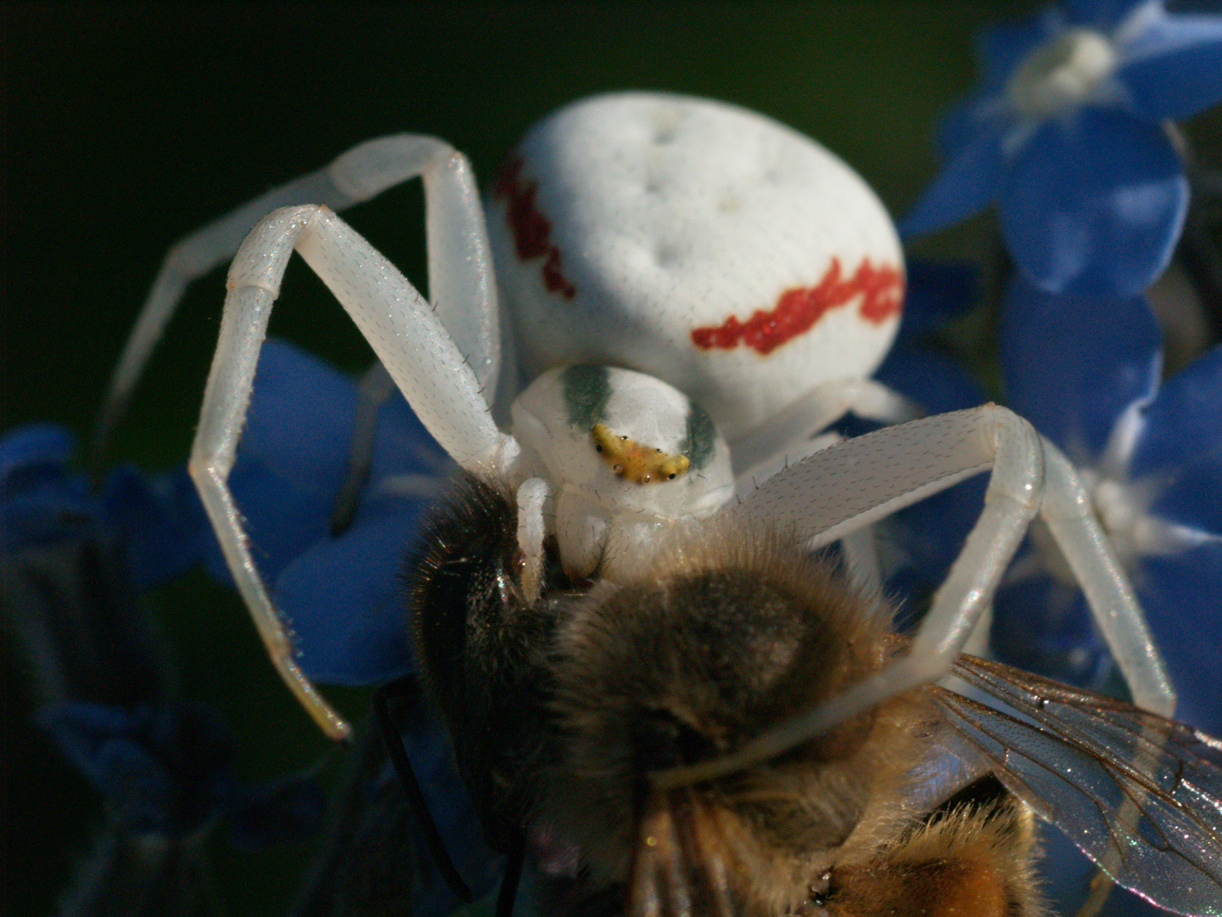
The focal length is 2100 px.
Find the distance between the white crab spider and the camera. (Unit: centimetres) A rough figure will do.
3 centimeters

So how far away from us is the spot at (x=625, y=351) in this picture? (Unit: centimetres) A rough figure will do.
3 centimeters

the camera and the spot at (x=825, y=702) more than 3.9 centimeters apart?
no

